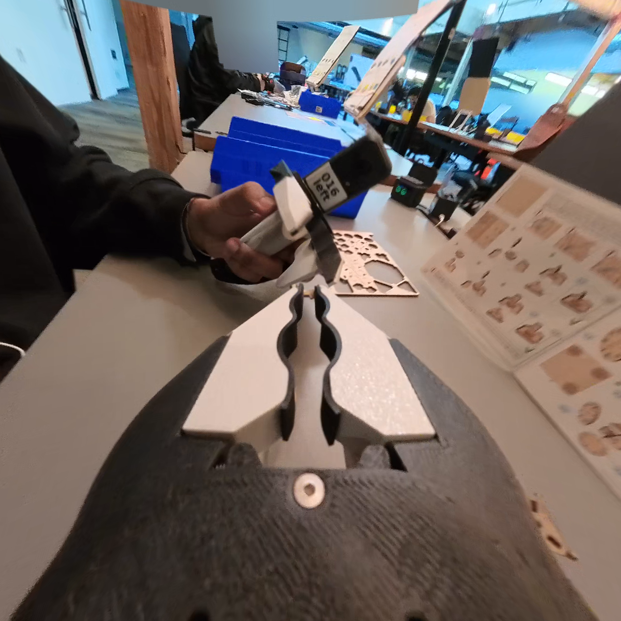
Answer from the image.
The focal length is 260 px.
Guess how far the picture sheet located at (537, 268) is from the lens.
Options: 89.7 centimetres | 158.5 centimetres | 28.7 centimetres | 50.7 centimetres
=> 28.7 centimetres
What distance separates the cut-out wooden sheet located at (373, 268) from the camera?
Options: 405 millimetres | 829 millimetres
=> 405 millimetres
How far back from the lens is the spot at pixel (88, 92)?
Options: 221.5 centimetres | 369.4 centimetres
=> 369.4 centimetres
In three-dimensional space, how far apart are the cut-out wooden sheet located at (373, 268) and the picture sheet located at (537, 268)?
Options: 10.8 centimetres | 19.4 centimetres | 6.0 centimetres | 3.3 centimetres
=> 19.4 centimetres
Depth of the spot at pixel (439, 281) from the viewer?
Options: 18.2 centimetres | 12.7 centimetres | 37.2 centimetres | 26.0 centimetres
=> 37.2 centimetres
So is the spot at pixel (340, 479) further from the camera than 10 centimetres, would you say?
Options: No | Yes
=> No
